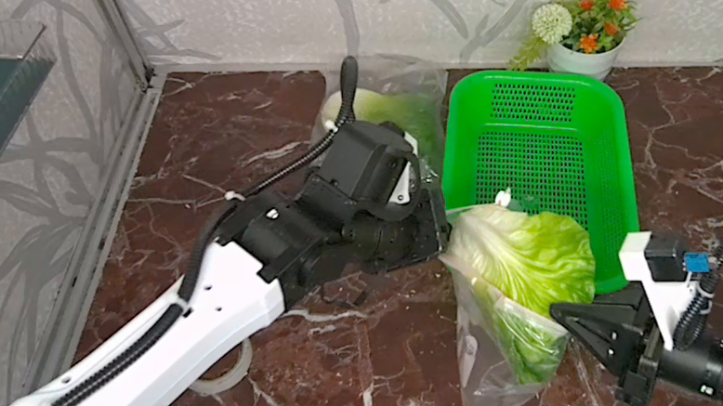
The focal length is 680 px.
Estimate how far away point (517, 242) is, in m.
0.65
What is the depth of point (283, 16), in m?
1.19
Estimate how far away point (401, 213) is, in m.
0.65
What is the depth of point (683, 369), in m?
0.55
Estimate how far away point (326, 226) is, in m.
0.54
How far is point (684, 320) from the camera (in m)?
0.53
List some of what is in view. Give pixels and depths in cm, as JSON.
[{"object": "potted flower plant", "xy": [583, 36], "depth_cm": 110.1}]
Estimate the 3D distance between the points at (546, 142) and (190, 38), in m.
0.65
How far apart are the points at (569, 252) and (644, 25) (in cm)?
71.0
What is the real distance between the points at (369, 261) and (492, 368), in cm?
15.9
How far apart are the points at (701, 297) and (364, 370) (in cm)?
50.2
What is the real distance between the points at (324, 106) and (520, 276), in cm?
57.8
